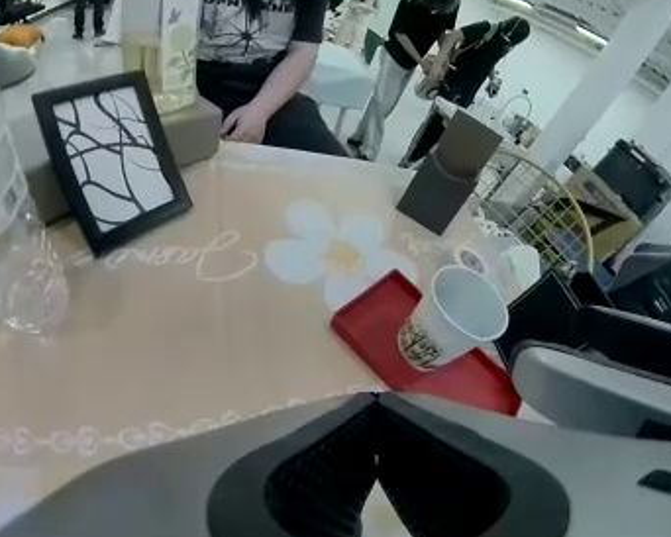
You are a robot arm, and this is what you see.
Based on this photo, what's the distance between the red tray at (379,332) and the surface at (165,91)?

About 33.2 cm

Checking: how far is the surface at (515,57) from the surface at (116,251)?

About 601.7 cm

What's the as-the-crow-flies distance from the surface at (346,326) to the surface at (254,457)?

About 20.4 cm

